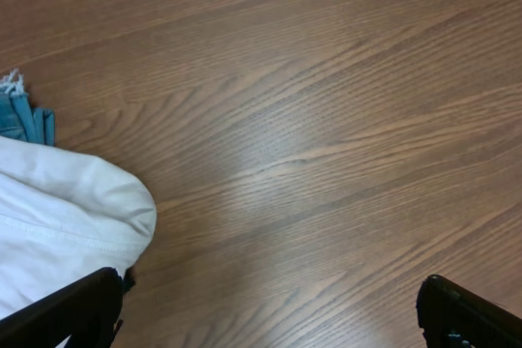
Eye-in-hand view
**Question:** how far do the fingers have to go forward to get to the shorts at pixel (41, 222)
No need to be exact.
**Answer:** About 15 cm.

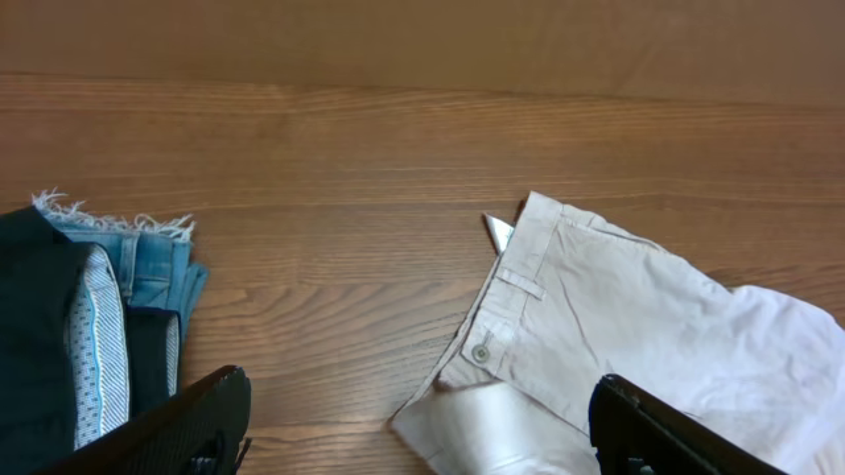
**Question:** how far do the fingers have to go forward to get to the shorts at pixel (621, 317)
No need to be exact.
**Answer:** About 30 cm.

